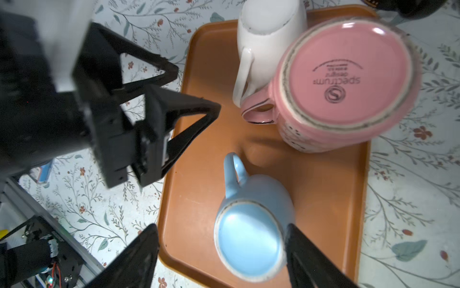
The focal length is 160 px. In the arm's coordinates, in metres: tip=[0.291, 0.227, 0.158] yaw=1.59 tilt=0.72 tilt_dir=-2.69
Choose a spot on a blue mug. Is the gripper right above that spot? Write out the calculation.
Blue mug: pixel (254, 217)
Spot straight below the gripper: (235, 216)
Error right in the picture: about 0.015 m
Error up in the picture: about 0.000 m
Picture right, in the arm's axes = (cos(yaw), sin(yaw)) = (cos(1.59), sin(1.59)) = (-0.019, 1.000)
Picture up, in the arm's axes = (-sin(yaw), cos(yaw)) = (-1.000, -0.019)
Move = error right * picture right + error up * picture up = 0.015 * (-0.019, 1.000) + 0.000 * (-1.000, -0.019) = (0.000, 0.015) m
New position = tip + move = (0.291, 0.227) + (0.000, 0.015) = (0.291, 0.242) m
Length of the move = sqrt(0.000^2 + 0.015^2) = 0.015 m
Lined up (within 0.02 m)? 0.015 < 0.02, so yes
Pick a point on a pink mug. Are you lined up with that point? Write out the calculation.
Pink mug: pixel (341, 91)
Spot straight below the gripper: (235, 216)
Error right in the picture: about 0.078 m
Error up in the picture: about 0.082 m
Picture right, in the arm's axes = (cos(yaw), sin(yaw)) = (cos(1.59), sin(1.59)) = (-0.019, 1.000)
Picture up, in the arm's axes = (-sin(yaw), cos(yaw)) = (-1.000, -0.019)
Move = error right * picture right + error up * picture up = 0.078 * (-0.019, 1.000) + 0.082 * (-1.000, -0.019) = (-0.083, 0.076) m
New position = tip + move = (0.291, 0.227) + (-0.083, 0.076) = (0.208, 0.303) m
Length of the move = sqrt((-0.083)^2 + 0.076^2) = 0.113 m
Lined up (within 0.02 m)? 0.113 >= 0.02, so no
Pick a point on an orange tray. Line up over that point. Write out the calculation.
Orange tray: pixel (324, 179)
Spot straight below the gripper: (235, 216)
Error right in the picture: about 0.087 m
Error up in the picture: about 0.022 m
Picture right, in the arm's axes = (cos(yaw), sin(yaw)) = (cos(1.59), sin(1.59)) = (-0.019, 1.000)
Picture up, in the arm's axes = (-sin(yaw), cos(yaw)) = (-1.000, -0.019)
Move = error right * picture right + error up * picture up = 0.087 * (-0.019, 1.000) + 0.022 * (-1.000, -0.019) = (-0.024, 0.087) m
New position = tip + move = (0.291, 0.227) + (-0.024, 0.087) = (0.267, 0.314) m
Length of the move = sqrt((-0.024)^2 + 0.087^2) = 0.090 m
Already lined up (within 0.02 m)? 0.090 >= 0.02, so no
